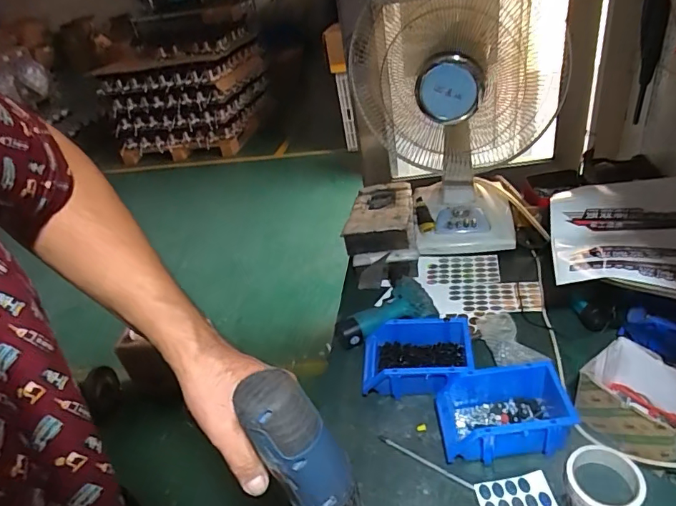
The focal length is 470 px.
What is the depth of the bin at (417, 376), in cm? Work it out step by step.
Edges: (363, 357), (474, 357)
Real size: about 18.9 cm
Apparent size = 474 - 363 = 111 px
Depth = focal length * real size / apparent size = 470 * 18.9 / 111 = 80.0 cm
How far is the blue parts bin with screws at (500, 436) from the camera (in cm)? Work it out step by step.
Edges: (436, 414), (578, 414)
Real size: about 21.1 cm
Apparent size = 578 - 436 = 142 px
Depth = focal length * real size / apparent size = 470 * 21.1 / 142 = 69.8 cm
